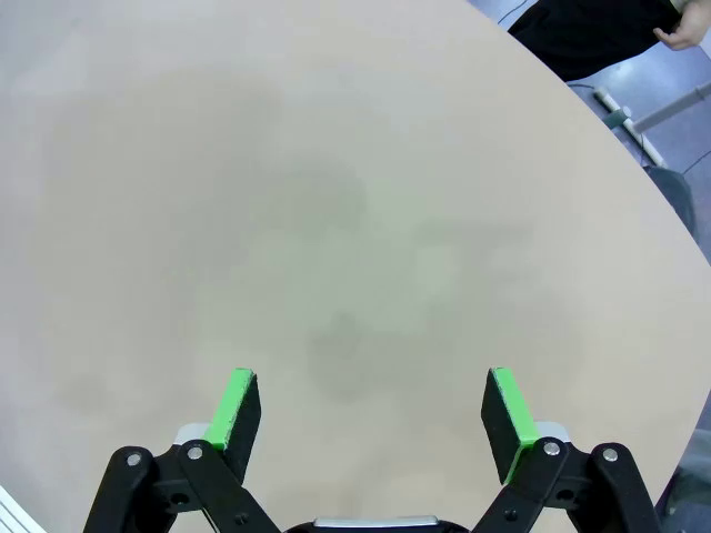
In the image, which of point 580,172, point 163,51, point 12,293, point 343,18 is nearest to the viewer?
point 12,293

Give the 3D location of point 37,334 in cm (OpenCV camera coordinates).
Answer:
(-23.0, 4.3, 22.2)

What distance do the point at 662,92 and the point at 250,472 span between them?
2472mm

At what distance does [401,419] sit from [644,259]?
27.7cm

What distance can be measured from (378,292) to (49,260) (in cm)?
23.9

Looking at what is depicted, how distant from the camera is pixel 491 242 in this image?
11.30 inches

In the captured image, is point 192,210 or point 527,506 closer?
point 527,506

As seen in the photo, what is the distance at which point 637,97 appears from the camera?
1.511 metres

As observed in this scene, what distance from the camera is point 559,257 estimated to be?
0.297 m

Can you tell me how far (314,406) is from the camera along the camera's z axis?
252mm

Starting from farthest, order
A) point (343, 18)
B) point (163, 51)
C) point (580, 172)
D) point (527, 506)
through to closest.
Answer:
point (580, 172), point (343, 18), point (163, 51), point (527, 506)

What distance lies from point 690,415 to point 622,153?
0.968 ft

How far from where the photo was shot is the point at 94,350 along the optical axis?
0.230 m

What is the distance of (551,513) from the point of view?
27.2cm

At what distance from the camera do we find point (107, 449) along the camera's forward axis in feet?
0.730

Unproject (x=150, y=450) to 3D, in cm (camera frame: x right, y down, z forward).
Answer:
(-13.9, 11.8, 22.9)

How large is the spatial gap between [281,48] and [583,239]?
0.293 m

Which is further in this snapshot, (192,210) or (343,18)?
(343,18)

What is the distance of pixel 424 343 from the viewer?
269 mm

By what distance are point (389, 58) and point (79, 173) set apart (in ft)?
0.841

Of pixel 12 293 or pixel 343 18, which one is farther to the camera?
pixel 343 18

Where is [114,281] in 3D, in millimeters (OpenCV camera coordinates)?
(-163, 4, 238)

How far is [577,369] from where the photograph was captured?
289 millimetres
